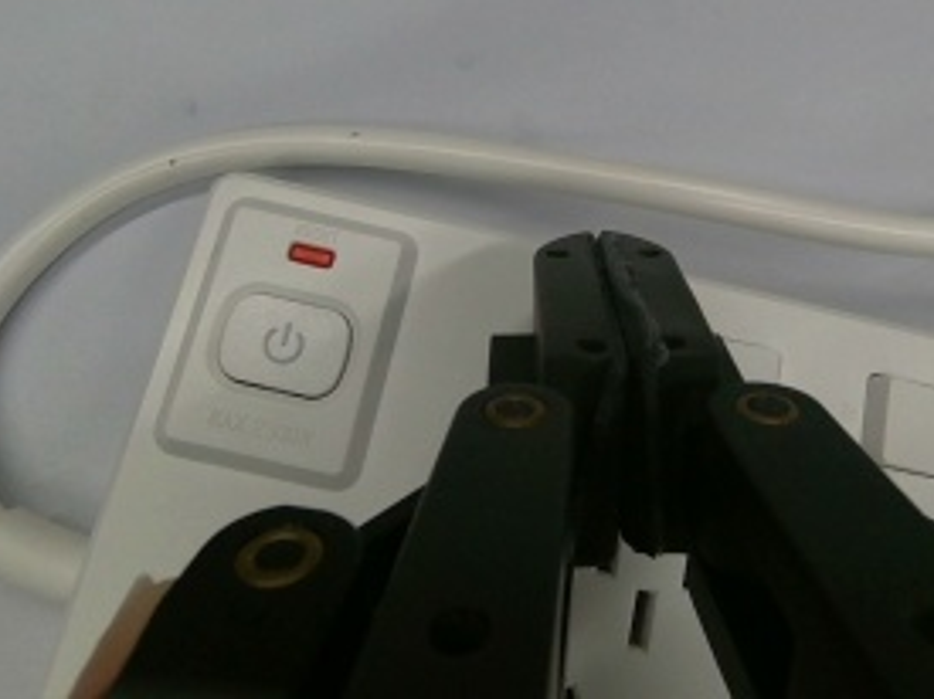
will need to grip the power button @ (283, 334), how wide is it
(Unit: mm) Digits only.
17

Not the pixel distance, the real one: how far is the power button @ (283, 334) from the power strip @ (290, 419) (mm)? Digits only.
12

